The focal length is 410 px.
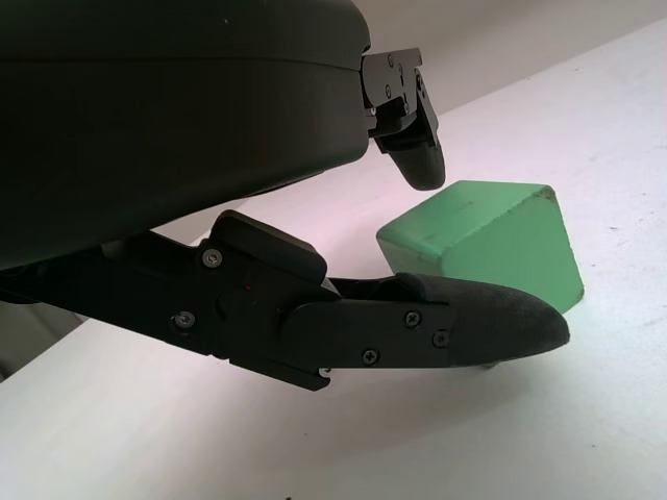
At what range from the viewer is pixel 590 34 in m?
0.417

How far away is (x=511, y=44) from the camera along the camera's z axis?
0.455 meters

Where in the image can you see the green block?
(491, 245)
